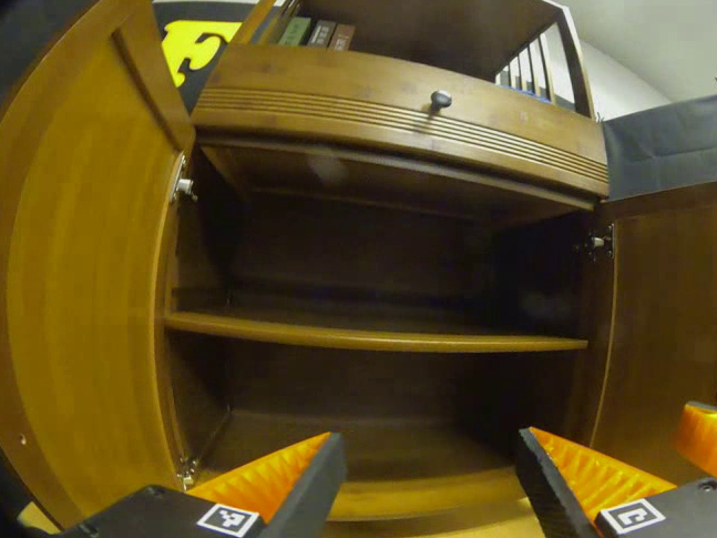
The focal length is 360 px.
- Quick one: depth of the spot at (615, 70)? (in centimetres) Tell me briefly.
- Around 170.6 centimetres.
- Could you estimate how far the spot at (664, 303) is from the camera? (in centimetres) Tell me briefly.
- Maybe 28.8 centimetres.
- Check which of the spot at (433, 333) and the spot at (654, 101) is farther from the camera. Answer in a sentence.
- The more distant is the spot at (654, 101).
